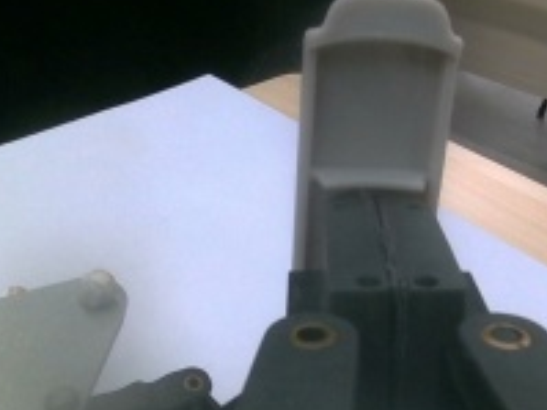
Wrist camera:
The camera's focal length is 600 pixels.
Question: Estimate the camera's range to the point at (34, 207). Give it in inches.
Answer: 14.7 in

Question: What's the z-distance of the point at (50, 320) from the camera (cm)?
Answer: 9.3 cm

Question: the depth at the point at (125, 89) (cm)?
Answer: 91.6 cm

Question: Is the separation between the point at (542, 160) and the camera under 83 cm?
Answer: No

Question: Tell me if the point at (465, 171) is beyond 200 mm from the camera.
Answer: Yes

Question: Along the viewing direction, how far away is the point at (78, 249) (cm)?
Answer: 34.0 cm

